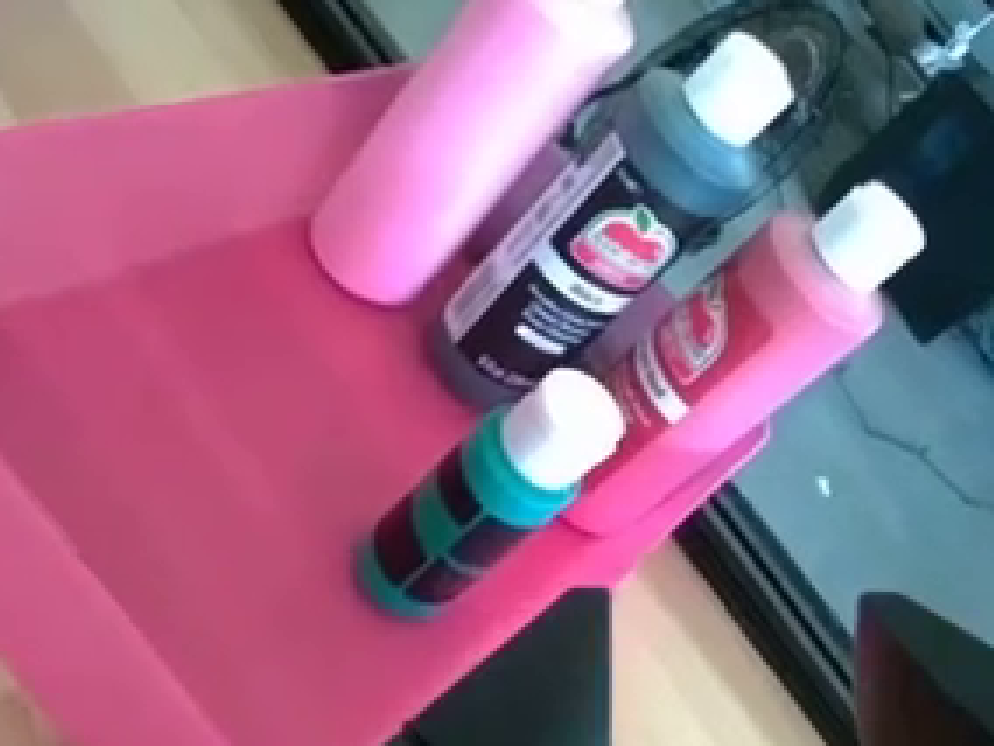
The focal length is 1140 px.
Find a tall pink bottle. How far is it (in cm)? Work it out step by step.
Location: (540, 36)
Edge pixels: (434, 50), (544, 143)
Apparent size = sqrt((544 - 434)**2 + (143 - 50)**2) = 144 px
Actual size ~ 4.5 cm
Depth = focal length * actual size / apparent size = 1140 * 4.5 / 144 = 35.6 cm
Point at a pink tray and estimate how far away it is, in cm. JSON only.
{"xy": [127, 418], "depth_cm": 33.4}
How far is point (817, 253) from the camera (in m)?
0.35
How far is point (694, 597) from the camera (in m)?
0.45
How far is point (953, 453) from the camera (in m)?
2.60
